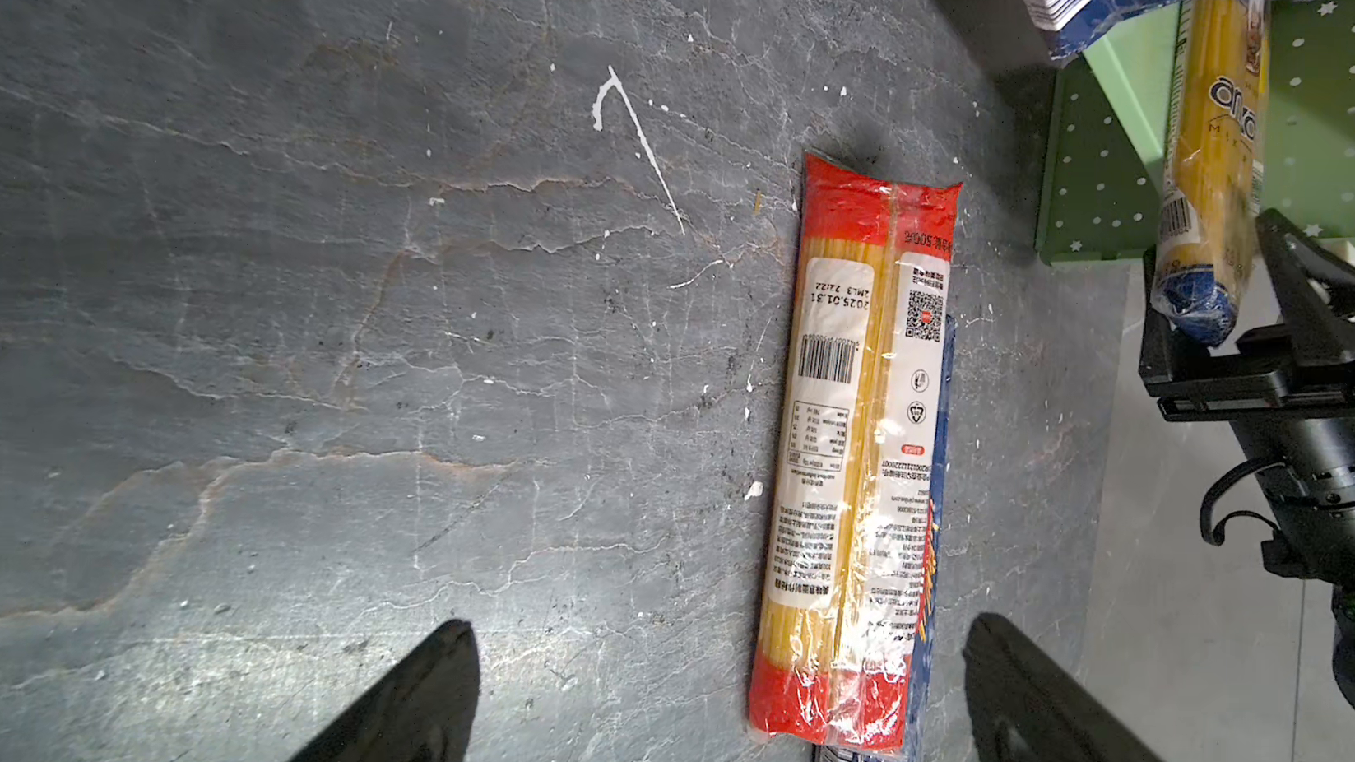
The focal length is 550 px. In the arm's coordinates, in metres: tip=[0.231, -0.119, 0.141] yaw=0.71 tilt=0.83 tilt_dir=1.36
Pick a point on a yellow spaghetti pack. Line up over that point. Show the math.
Yellow spaghetti pack: at (843, 577)
Spot straight below the gripper: (469, 496)
Error right in the picture ≈ 0.167 m
Error up in the picture ≈ -0.062 m
Picture right, in the arm's axes = (cos(yaw), sin(yaw)) = (cos(0.71), sin(0.71)) = (0.758, 0.652)
Picture up, in the arm's axes = (-sin(yaw), cos(yaw)) = (-0.652, 0.758)
Move = error right * picture right + error up * picture up = 0.167 * (0.758, 0.652) + (-0.062) * (-0.652, 0.758) = (0.167, 0.062) m
Target = tip + move = (0.231, -0.119) + (0.167, 0.062) = (0.398, -0.057) m
Length of the move = sqrt(0.167^2 + 0.062^2) = 0.178 m
Lined up already (within 0.02 m)? 0.178 >= 0.02, so no
